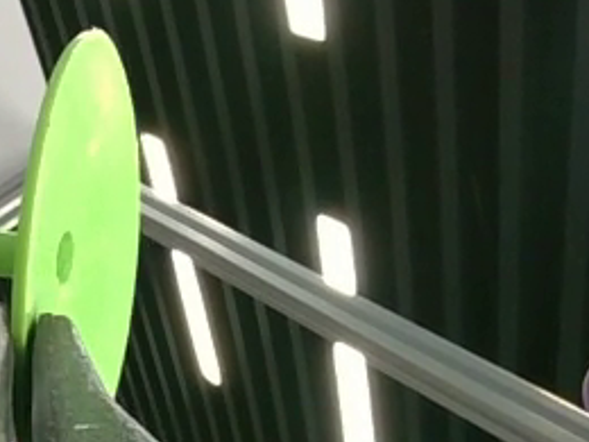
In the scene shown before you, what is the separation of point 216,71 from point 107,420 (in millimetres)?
2690

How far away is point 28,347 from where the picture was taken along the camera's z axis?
12.2 cm

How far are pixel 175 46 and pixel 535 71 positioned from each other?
3.659 feet

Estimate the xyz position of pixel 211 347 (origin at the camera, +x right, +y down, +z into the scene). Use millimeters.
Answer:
(-313, 465, 3637)

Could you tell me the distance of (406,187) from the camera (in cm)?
248.4

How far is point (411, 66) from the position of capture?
225.7 cm

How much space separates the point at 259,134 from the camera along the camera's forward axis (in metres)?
2.776

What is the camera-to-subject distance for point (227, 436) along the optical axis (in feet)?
12.930

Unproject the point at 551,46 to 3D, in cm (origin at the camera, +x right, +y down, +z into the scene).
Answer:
(46.1, -32.9, 200.8)

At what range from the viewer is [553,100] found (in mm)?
2069

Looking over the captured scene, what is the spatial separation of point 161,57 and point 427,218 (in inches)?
36.47

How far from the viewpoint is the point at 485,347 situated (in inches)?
101.89

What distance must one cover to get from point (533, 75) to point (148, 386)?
2590 millimetres

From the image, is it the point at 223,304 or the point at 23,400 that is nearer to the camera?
the point at 23,400

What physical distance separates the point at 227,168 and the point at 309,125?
0.430 meters

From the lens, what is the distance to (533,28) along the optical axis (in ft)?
6.570

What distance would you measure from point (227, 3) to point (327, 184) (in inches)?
21.35

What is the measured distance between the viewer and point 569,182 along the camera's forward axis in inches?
84.79

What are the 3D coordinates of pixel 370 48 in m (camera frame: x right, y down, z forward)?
(0.157, -0.390, 2.318)
